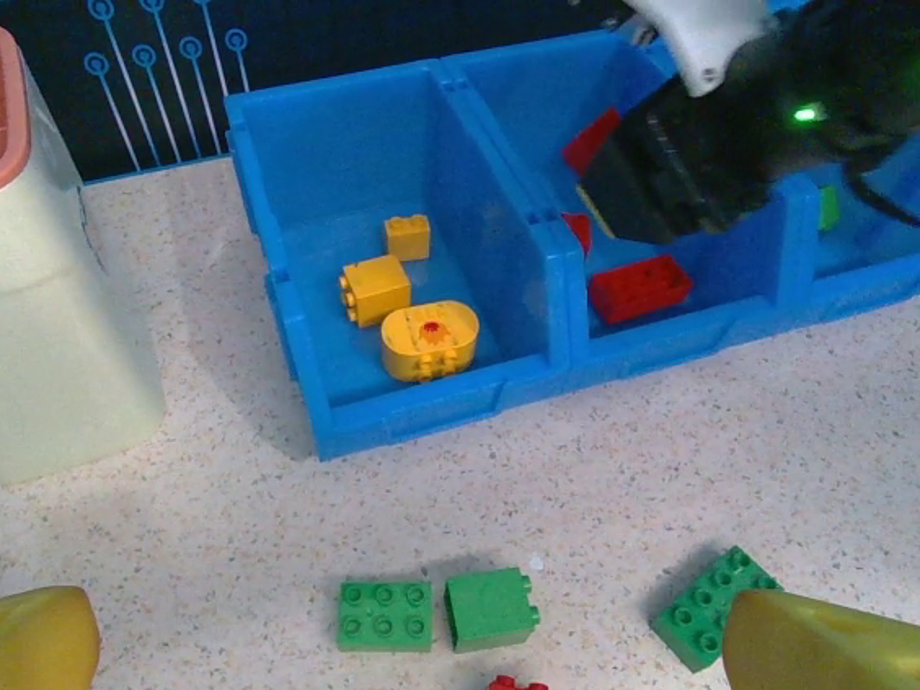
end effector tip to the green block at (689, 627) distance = 0.28 m
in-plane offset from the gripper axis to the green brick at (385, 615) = left 0.01 m, down 0.18 m
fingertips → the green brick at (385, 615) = 0.25 m
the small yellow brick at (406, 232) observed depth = 0.46 m
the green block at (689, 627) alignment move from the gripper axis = right 0.14 m, down 0.18 m
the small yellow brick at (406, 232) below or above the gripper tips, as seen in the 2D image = above
